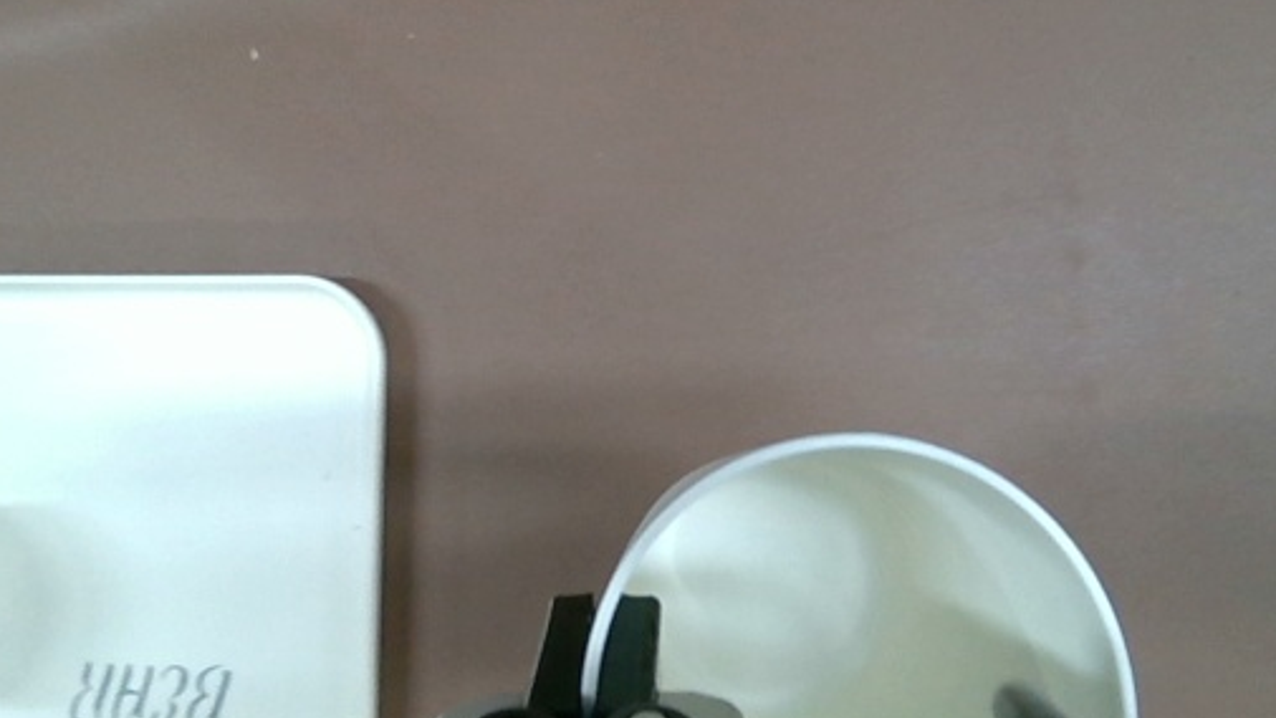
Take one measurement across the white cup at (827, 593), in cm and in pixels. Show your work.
Physical span ≈ 7.9 cm
Opposite edges: (634, 538), (1129, 680)
Span in the image = sqrt((1129 - 634)^2 + (680 - 538)^2) = 515 px
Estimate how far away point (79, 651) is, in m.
0.373
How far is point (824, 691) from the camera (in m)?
0.196
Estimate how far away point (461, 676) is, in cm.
35.6
